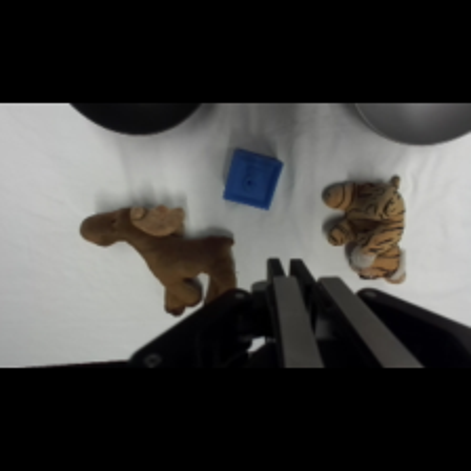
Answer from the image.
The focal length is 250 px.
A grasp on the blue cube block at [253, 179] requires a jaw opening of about 5.5cm.
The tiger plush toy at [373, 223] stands 7.7cm high.
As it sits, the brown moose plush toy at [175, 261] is 6.0cm tall.
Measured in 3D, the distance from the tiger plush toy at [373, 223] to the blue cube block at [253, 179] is 15.7cm.
